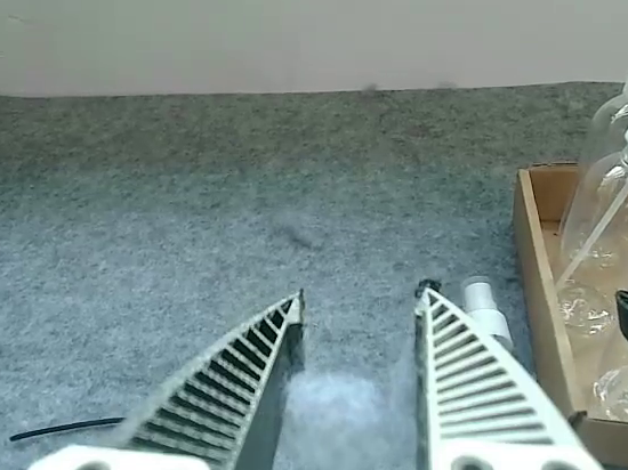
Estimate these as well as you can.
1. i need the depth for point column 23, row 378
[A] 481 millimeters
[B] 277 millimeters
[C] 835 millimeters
[B]
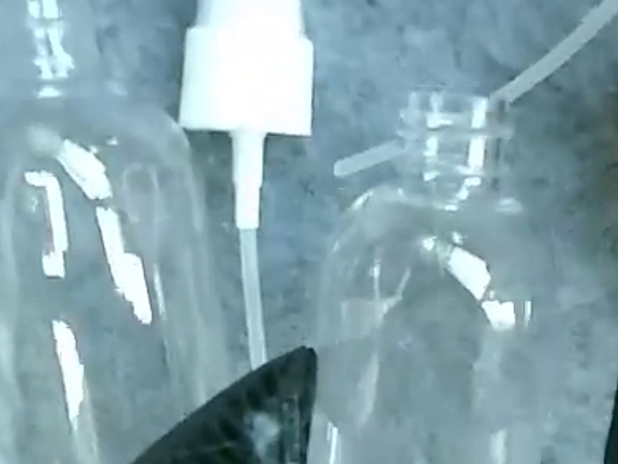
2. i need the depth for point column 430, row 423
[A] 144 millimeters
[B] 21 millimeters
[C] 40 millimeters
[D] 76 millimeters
[A]
